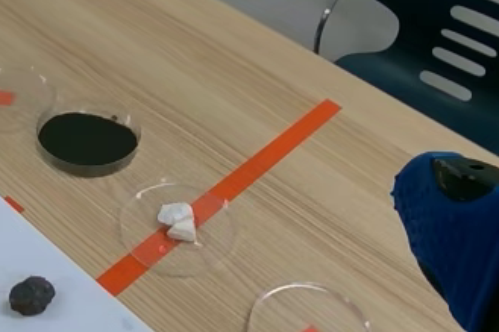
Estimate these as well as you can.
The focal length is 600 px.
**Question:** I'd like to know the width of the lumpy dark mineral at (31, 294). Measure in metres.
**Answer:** Around 0.027 meters

